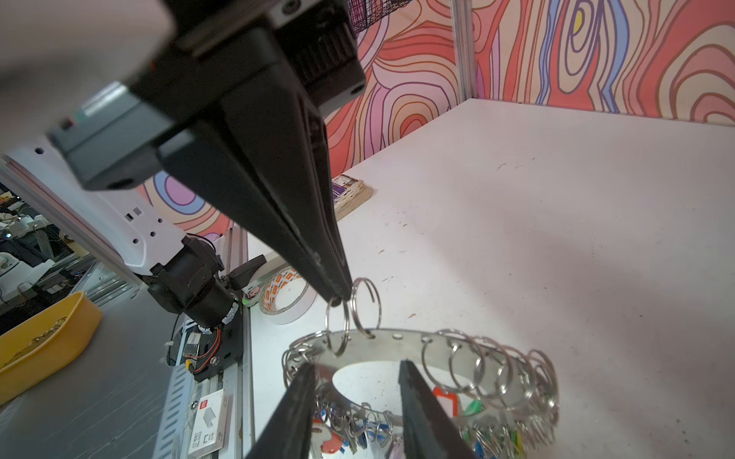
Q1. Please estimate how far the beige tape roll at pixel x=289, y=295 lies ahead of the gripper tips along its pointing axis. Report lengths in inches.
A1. 10.0 inches.

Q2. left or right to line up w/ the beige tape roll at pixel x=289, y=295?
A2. Left.

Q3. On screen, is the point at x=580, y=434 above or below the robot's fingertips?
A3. Below.

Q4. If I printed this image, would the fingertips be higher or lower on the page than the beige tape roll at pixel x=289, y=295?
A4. Lower.

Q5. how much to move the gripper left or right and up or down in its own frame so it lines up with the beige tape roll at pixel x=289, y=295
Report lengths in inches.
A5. 4.2 inches left, then 7.1 inches down.

